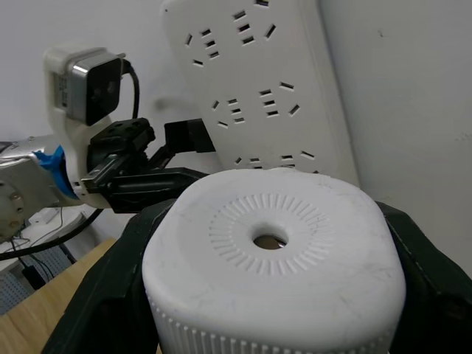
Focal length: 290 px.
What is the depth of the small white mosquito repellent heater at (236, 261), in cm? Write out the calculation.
Real size ~ 5.5 cm
Opposite edges: (143, 261), (399, 261)
Size in pixels = 399 - 143 = 256 px
Depth = focal length * real size / size in pixels = 290 * 5.5 / 256 = 6.2 cm
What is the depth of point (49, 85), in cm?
16.3
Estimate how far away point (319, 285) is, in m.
0.057
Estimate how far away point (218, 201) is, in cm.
7.7
